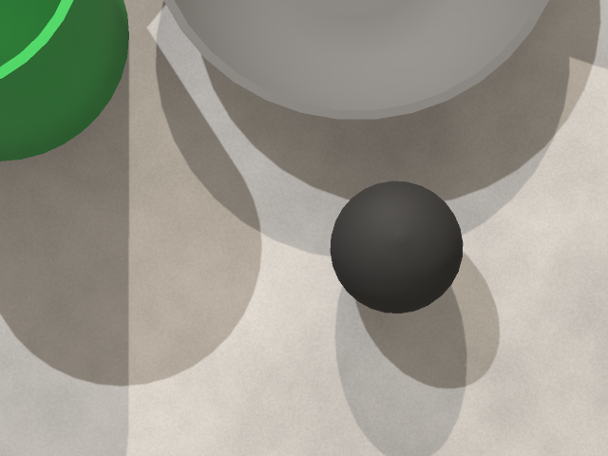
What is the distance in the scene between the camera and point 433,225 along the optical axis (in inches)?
15.89

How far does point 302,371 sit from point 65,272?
87 mm

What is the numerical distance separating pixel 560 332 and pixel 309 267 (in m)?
0.09

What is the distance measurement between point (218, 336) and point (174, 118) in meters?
0.08

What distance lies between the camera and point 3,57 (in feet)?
1.46

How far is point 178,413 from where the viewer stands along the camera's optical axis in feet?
1.43

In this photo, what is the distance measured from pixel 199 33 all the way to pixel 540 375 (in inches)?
6.31

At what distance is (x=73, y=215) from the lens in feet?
1.46

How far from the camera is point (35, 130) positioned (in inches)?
16.36

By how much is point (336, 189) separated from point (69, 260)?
0.09 m

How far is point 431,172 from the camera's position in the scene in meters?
0.45

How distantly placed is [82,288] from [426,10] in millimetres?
151

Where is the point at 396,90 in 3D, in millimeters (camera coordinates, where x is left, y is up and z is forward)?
(-31, 45, 430)

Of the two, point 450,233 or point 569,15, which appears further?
point 569,15

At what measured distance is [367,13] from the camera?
1.473 feet

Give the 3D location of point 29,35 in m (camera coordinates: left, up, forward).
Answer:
(0.094, 0.066, 0.447)

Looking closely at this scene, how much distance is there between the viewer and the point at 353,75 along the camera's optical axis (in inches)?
17.28

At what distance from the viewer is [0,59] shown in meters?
0.45

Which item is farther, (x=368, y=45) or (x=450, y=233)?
(x=368, y=45)

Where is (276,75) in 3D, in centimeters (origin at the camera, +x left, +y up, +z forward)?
(0.9, 5.1, 43.2)

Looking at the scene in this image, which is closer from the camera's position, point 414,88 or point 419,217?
point 419,217
